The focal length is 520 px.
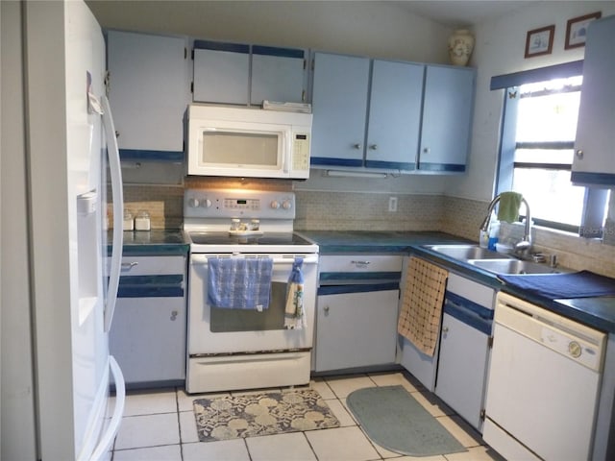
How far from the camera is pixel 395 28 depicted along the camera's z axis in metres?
3.65

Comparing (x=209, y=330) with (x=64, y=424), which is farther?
(x=209, y=330)

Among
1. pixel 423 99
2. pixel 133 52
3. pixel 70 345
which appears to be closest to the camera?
pixel 70 345

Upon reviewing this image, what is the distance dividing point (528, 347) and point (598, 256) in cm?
77

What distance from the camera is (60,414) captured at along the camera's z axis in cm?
127

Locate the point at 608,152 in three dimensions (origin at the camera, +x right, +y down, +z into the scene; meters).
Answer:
(1.29, -0.34, 2.24)

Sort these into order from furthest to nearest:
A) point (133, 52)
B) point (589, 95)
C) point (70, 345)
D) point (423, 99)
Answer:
1. point (423, 99)
2. point (133, 52)
3. point (589, 95)
4. point (70, 345)

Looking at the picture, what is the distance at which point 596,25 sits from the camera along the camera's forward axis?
7.59 ft

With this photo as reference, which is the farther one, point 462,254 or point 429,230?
point 429,230

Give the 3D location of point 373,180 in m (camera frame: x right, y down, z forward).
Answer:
(0.48, -0.37, 3.79)

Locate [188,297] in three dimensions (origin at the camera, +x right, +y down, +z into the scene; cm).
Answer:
(-66, 37, 289)

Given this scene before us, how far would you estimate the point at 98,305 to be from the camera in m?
1.62

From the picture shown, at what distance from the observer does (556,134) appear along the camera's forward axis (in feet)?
9.93

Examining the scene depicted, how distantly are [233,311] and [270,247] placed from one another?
42 centimetres

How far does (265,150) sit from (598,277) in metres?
1.90

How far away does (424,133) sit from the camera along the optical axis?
349 centimetres

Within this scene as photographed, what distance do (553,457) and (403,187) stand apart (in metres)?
2.19

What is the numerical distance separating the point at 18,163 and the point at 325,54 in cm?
239

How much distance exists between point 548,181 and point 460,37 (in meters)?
1.19

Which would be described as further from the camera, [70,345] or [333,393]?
[333,393]

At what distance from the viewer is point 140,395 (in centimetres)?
293

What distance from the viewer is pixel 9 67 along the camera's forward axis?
1.14 meters

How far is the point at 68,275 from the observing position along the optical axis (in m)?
1.23
